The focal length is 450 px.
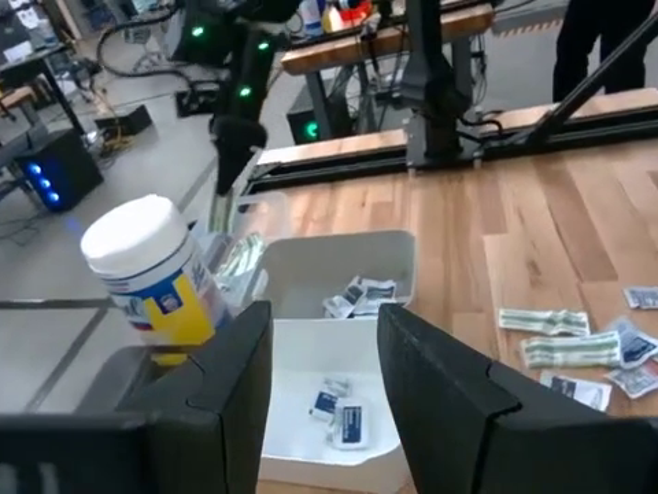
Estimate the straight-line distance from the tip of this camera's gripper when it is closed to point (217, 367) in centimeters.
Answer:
4.4

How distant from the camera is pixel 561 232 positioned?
0.59 metres

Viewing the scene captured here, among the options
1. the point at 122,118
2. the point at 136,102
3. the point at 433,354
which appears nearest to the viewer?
the point at 433,354

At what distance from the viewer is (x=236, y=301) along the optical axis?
20.87 inches

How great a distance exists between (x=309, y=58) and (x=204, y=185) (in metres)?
1.50

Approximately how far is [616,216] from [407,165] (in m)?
0.32

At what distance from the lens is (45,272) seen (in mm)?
2542

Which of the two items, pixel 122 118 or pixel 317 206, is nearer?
pixel 317 206

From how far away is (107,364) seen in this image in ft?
1.53

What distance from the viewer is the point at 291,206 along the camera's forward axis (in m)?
0.81

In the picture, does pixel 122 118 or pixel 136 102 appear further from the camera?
pixel 136 102

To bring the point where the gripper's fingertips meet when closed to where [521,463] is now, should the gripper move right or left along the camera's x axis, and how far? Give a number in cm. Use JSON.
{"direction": "right", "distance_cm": 2.2}

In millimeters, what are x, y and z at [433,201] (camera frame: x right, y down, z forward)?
(163, -72, 714)

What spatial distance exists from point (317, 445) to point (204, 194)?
2604 millimetres

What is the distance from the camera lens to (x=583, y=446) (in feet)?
0.15

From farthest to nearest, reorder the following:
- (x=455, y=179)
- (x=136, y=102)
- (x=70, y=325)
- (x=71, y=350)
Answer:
1. (x=136, y=102)
2. (x=70, y=325)
3. (x=71, y=350)
4. (x=455, y=179)

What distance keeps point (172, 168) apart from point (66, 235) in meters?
0.91

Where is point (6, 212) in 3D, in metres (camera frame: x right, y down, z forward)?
(-2.686, -0.291, 3.463)

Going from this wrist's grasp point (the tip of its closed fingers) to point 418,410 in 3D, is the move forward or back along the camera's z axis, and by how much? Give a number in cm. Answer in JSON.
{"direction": "back", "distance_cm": 2.7}

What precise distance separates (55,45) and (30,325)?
2.69 m

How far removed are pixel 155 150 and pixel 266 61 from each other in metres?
3.60

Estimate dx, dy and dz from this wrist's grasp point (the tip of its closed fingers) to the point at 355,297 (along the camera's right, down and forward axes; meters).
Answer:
(0.031, 0.042, 0.446)

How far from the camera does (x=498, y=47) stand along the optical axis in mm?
3480

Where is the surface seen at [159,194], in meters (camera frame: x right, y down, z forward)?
(-1.186, -0.368, 3.018)

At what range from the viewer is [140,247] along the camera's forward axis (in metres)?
0.41

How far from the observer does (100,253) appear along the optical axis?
407 millimetres
